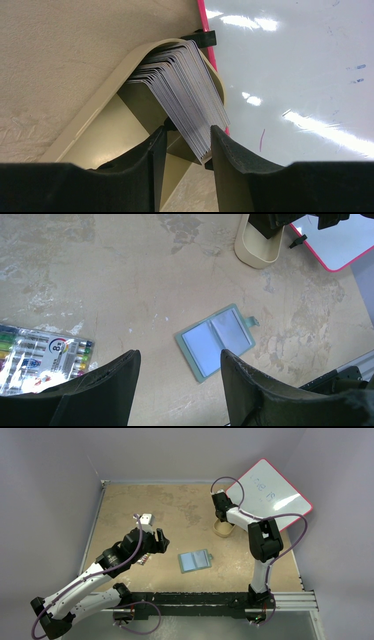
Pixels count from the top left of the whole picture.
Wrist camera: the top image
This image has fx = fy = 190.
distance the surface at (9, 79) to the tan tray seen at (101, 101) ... 6.2 centimeters
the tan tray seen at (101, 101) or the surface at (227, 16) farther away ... the surface at (227, 16)
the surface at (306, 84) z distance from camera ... 18.9 centimeters
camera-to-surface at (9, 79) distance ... 12.6 centimeters
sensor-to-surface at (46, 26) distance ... 13.1 centimeters
